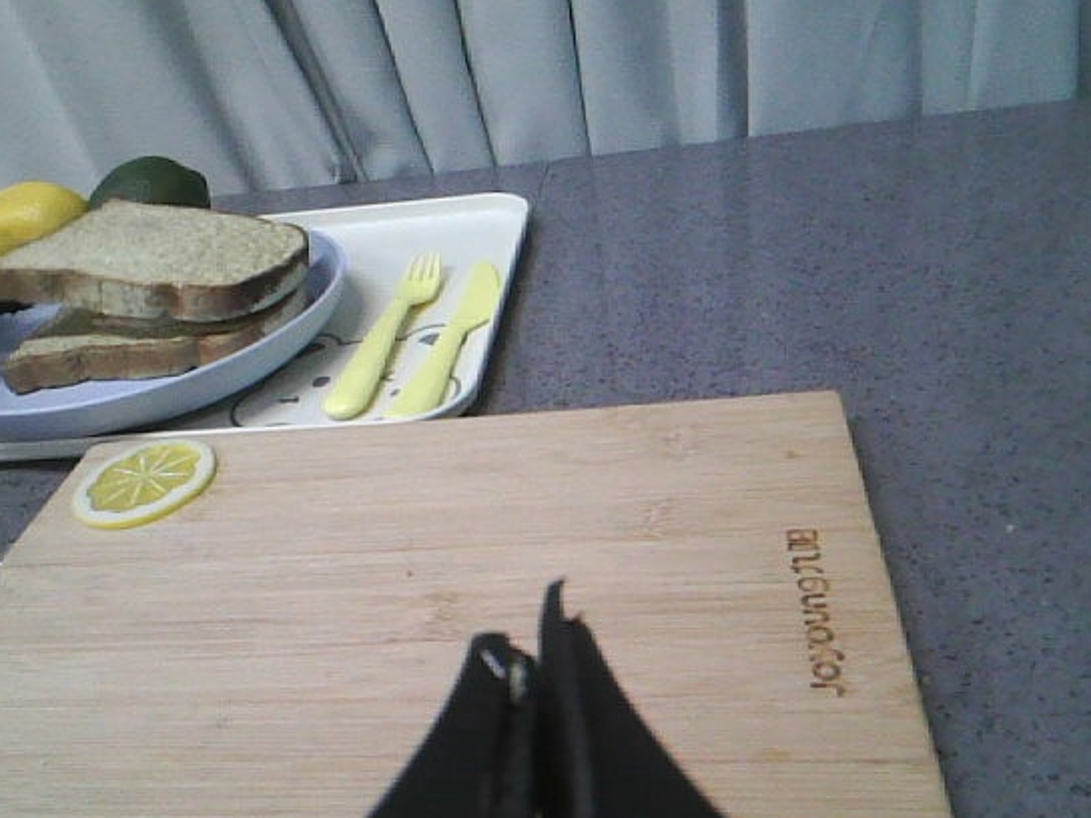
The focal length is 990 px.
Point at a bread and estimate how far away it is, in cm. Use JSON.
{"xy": [149, 261], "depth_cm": 49.7}
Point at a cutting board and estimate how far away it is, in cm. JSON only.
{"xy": [175, 702], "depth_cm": 31.4}
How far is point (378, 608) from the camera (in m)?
0.334
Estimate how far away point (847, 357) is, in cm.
44.8
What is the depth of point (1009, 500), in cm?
35.4
